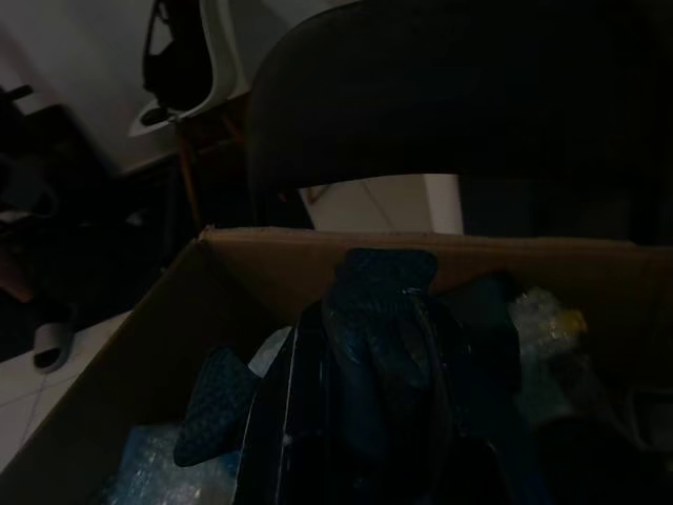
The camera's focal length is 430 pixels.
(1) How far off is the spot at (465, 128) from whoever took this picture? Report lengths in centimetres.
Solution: about 42.5 centimetres
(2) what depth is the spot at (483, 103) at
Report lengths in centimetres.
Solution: about 41.0 centimetres
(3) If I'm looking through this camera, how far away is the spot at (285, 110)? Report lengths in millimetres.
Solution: about 490 millimetres
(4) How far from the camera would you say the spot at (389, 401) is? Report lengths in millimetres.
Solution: about 72 millimetres
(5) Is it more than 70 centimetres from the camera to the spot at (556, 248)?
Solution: no
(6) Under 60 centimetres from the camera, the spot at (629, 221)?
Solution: yes
